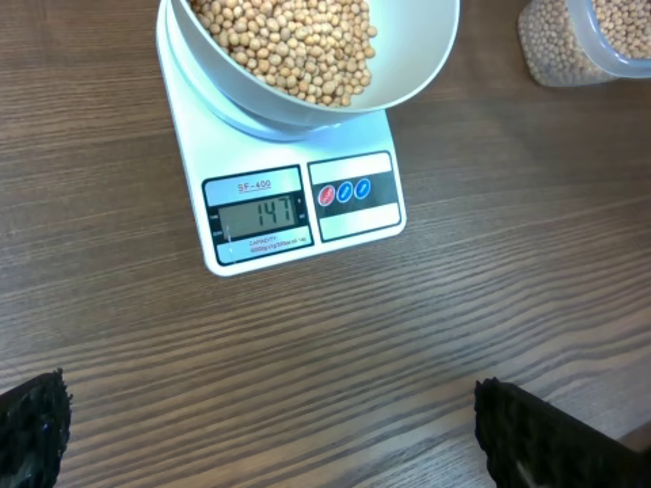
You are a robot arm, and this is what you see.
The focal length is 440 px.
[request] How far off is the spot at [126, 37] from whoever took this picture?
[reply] 277 millimeters
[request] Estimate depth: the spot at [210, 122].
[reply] 270 millimeters
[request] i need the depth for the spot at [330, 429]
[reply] 303 millimeters
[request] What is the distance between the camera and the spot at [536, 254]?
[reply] 403 millimeters
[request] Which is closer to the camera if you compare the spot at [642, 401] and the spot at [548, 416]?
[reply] The spot at [548, 416]
